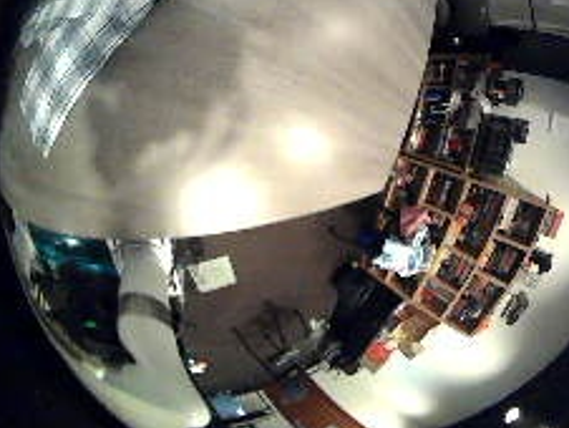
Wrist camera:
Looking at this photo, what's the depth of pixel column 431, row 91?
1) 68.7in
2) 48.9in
2
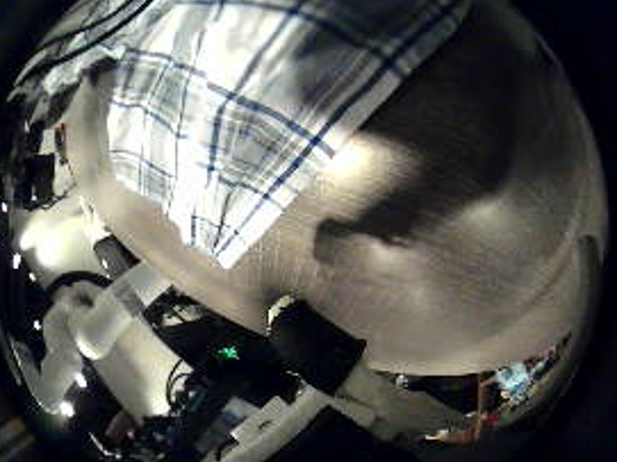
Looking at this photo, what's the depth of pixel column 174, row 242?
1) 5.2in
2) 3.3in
1
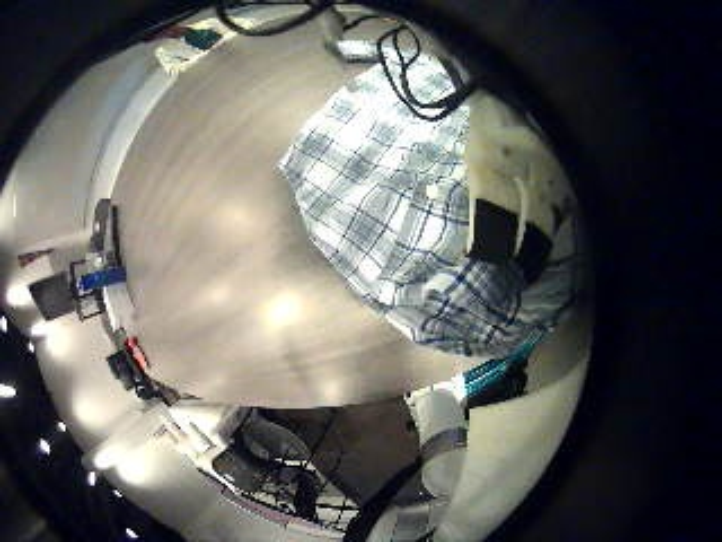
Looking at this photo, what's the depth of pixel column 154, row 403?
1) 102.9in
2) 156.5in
1
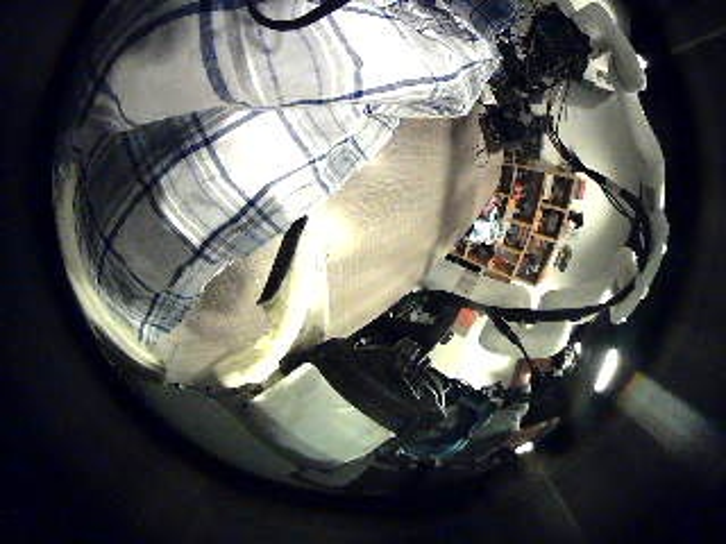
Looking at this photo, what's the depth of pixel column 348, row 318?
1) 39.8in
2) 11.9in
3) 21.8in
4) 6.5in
4
